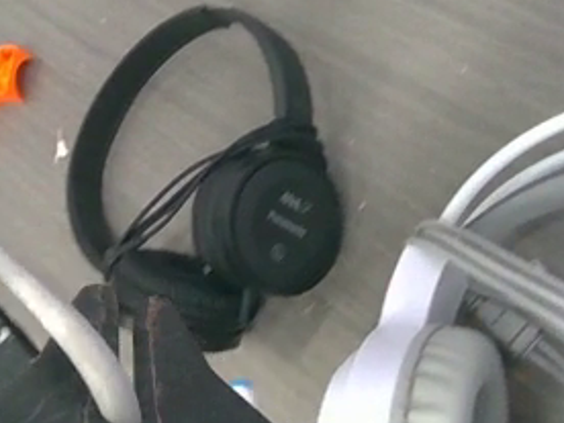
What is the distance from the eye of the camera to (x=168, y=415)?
90 millimetres

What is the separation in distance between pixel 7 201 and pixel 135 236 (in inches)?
5.96

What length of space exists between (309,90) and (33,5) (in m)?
0.22

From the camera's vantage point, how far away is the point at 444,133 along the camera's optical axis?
1.391 ft

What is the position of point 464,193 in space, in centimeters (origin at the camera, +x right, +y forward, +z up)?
(7.1, 36.7, 0.7)

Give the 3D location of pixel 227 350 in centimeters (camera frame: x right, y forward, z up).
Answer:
(-2.9, 45.0, -7.0)

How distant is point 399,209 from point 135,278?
12.7 cm

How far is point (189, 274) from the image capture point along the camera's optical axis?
1.328 ft

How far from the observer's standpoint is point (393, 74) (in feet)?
1.45

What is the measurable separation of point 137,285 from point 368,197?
11.8 cm

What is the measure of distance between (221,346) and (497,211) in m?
0.14

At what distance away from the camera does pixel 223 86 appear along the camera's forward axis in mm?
484

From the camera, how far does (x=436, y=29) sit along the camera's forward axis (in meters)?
0.44

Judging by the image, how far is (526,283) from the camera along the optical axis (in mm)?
329

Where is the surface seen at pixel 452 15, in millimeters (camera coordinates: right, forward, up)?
(78, 433, 93)

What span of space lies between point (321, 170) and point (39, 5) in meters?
0.26

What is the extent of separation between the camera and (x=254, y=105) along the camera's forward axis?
0.47 meters

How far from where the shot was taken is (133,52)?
1.593 feet
